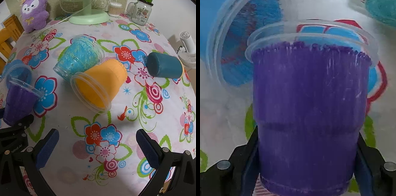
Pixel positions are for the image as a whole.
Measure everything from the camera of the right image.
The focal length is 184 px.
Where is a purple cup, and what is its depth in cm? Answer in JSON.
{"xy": [309, 113], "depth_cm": 7.3}
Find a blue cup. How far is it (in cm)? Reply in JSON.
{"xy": [219, 31], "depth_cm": 8.3}
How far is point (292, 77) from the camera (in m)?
0.07
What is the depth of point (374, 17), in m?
0.15
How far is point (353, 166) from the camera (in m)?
0.09
